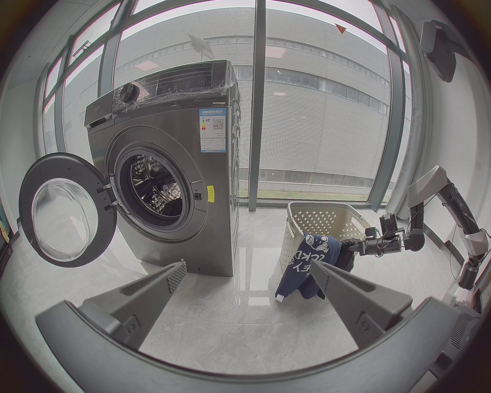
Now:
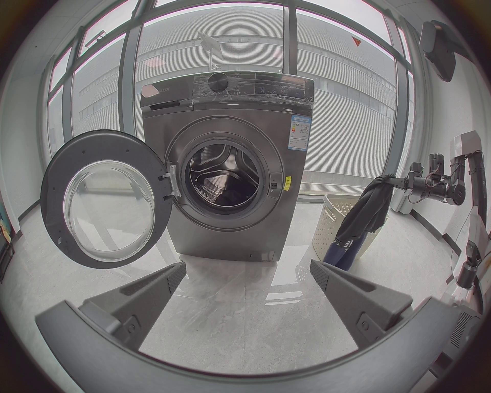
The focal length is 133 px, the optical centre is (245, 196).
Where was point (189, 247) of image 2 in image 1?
[144, 255]
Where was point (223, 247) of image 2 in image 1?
[170, 258]
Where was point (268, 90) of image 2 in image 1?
[169, 87]
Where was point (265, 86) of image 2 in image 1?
[166, 85]
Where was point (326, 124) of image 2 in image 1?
[306, 120]
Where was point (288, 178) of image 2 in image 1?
[210, 188]
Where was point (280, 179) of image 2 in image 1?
[202, 189]
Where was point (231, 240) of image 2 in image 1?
[175, 252]
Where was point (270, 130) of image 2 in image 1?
[178, 133]
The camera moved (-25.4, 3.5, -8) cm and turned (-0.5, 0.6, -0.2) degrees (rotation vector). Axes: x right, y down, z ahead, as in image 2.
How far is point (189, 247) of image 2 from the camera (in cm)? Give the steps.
Match in image 1: (144, 255)
Lens distortion: too large to triangulate
Estimated depth: about 65.2 cm
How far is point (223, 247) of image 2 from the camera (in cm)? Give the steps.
Match in image 1: (170, 258)
Lens distortion: too large to triangulate
Estimated depth: about 63.2 cm
